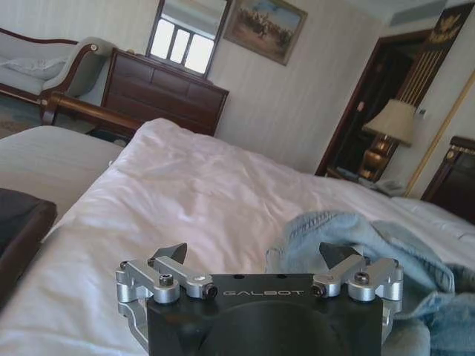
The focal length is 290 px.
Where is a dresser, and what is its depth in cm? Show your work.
Location: (145, 90)
Edges: (108, 77), (219, 116)
Size in the image = sqrt((219 - 108)**2 + (116 - 77)**2) = 118 px
Actual size ~ 113.0 cm
Depth = focal length * actual size / size in the image = 290 * 113.0 / 118 = 277.7 cm
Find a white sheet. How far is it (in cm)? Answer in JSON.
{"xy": [179, 185], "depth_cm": 80.1}
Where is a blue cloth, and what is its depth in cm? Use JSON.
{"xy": [434, 324], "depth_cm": 33.0}
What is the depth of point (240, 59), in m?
3.37
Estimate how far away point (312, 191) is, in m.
1.41
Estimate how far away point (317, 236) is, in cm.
29.8
